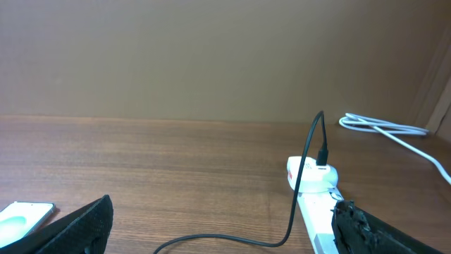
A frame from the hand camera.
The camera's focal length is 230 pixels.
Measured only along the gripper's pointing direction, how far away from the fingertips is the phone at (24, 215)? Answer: approximately 162 mm
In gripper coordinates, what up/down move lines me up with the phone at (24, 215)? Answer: 173 mm down
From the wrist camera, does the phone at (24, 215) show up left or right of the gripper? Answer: left
